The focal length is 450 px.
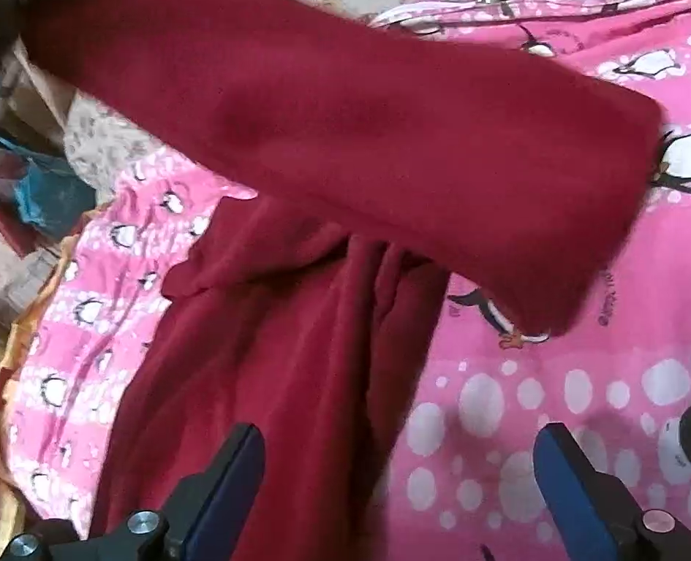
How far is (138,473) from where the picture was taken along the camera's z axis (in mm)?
269

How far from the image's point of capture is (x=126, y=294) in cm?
64.5

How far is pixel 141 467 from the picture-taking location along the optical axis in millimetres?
270

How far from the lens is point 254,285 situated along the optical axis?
330 mm

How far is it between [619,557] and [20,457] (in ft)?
2.47

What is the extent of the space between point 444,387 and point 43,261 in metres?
1.67

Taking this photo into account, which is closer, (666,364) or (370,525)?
(666,364)

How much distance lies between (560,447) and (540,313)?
0.263 ft

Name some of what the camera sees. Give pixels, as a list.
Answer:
- dark red garment (314, 176)

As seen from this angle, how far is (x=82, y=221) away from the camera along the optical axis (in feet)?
2.57

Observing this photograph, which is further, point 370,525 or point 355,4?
point 355,4

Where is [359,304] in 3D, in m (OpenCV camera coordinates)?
(0.006, 0.011, 0.203)

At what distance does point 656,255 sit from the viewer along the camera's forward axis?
149mm

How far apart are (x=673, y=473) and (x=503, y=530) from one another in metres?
0.06

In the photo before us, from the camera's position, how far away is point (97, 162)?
865 mm

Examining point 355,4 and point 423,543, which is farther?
point 355,4

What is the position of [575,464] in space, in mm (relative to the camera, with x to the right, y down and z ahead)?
(49, 40, 83)

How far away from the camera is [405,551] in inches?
5.66
